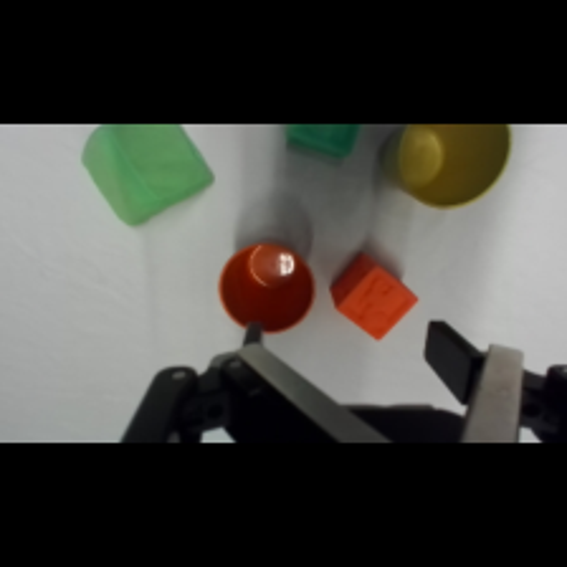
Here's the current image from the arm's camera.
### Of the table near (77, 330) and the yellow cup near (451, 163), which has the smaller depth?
the yellow cup

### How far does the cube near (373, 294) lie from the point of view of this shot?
roughly 28.6 centimetres

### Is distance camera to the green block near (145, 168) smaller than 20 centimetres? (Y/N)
N

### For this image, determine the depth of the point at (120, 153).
roughly 25.5 centimetres

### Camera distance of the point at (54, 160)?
roughly 30.2 centimetres

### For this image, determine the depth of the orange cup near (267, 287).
roughly 33.5 centimetres

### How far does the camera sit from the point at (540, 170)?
roughly 29.5 centimetres

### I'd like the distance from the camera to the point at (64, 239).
roughly 32.6 centimetres

